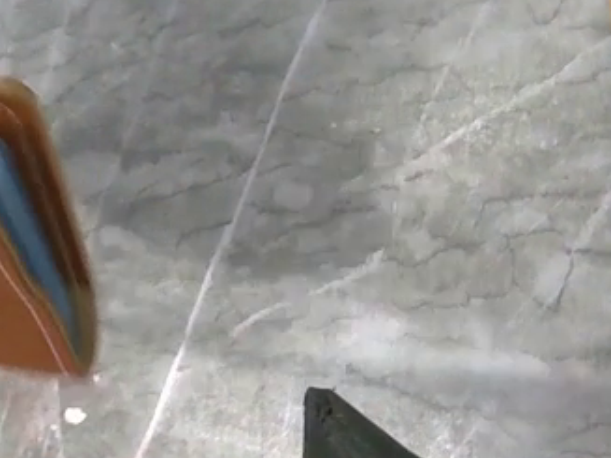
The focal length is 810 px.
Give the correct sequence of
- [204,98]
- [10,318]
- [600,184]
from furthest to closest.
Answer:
[204,98] → [600,184] → [10,318]

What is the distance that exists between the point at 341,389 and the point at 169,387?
51 mm

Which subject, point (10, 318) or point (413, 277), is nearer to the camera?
point (10, 318)

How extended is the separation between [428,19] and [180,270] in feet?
0.29

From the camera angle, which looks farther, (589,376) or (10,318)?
(589,376)

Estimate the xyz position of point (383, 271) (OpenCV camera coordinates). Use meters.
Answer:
(0.017, 0.010, 0.190)

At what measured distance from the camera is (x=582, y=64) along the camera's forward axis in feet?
0.56

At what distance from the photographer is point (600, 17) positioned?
0.556 feet

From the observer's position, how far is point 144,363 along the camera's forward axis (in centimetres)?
22.3

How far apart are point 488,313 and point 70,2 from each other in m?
0.14

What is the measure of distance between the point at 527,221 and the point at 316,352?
5.7cm

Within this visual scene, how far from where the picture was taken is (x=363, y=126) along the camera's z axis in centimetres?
19.1

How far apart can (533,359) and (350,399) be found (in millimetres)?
43

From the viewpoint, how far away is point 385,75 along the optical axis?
0.19m

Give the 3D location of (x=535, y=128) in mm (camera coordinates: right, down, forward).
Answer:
(45, -20, 175)

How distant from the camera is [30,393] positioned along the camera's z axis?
0.800 feet

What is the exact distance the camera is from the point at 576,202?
17.2 cm

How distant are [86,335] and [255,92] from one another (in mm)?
80

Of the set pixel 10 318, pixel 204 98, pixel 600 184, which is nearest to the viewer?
pixel 10 318

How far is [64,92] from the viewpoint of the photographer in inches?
9.08

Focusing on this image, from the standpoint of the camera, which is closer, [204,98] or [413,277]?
[413,277]

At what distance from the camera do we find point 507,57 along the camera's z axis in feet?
0.58

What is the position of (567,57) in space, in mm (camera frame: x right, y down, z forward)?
(50, -33, 172)
